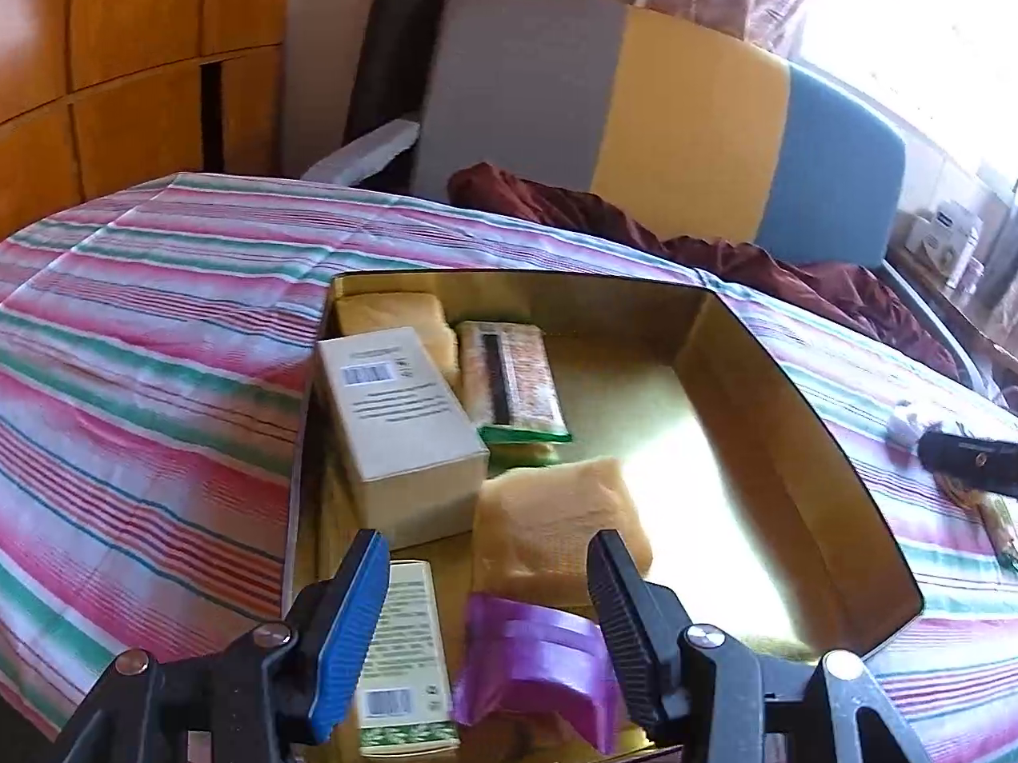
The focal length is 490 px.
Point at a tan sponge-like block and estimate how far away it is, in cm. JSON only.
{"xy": [554, 531], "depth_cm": 18.6}
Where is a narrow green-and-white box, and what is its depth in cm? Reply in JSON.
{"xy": [406, 659], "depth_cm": 14.6}
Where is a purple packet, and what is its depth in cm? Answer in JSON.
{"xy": [539, 665], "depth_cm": 14.1}
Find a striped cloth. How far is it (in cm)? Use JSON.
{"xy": [97, 362], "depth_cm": 27.0}
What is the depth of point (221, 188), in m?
0.510
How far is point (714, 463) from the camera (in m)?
0.282
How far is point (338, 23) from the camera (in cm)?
97.7
